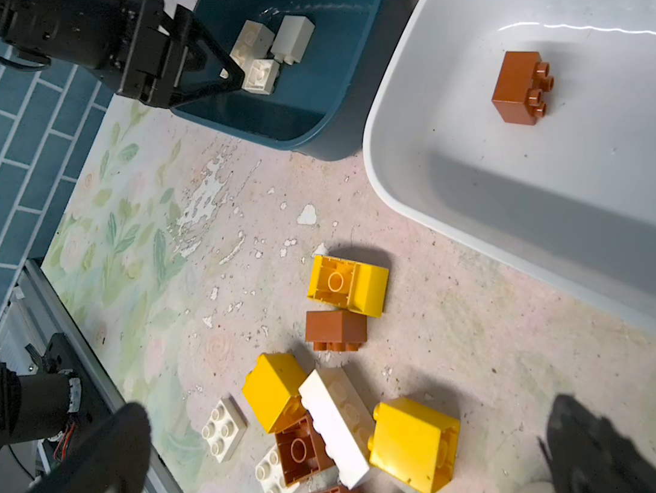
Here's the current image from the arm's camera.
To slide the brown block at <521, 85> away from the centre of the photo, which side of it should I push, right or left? left
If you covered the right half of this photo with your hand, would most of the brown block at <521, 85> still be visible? no
